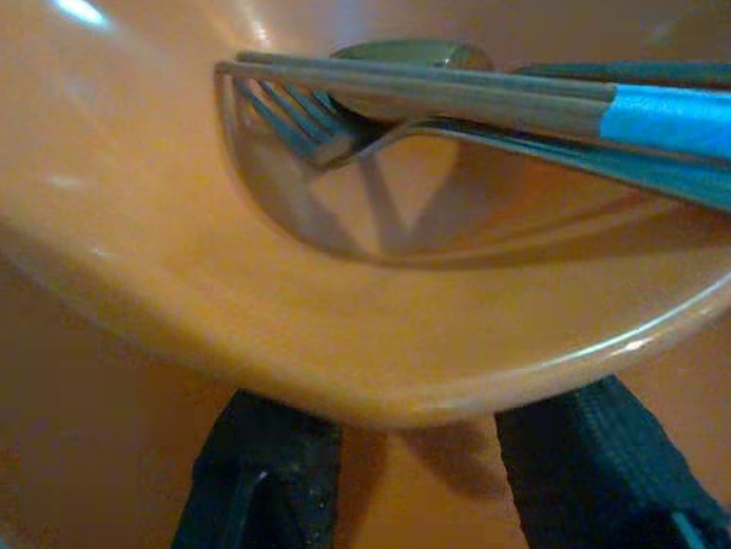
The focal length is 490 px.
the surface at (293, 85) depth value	10.9 centimetres
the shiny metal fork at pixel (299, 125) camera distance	12.4 centimetres
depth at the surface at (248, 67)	11.8 centimetres
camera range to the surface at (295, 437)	6.3 centimetres
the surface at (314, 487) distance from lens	6.5 centimetres
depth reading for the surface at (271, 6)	13.6 centimetres
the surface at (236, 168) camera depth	11.9 centimetres
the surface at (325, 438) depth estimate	6.7 centimetres
